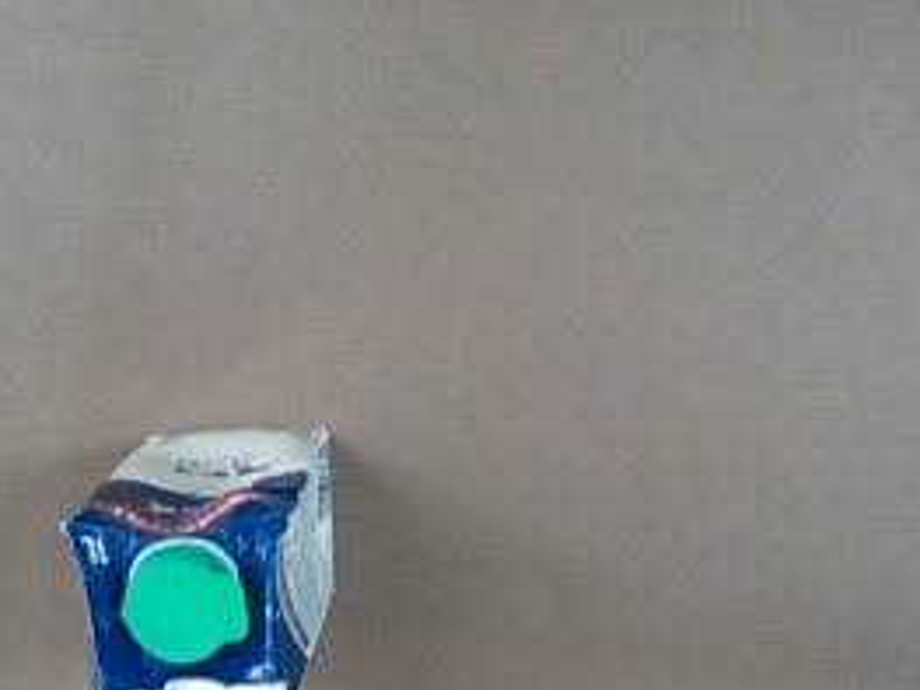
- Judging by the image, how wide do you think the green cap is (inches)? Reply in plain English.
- About 1.3 in across.
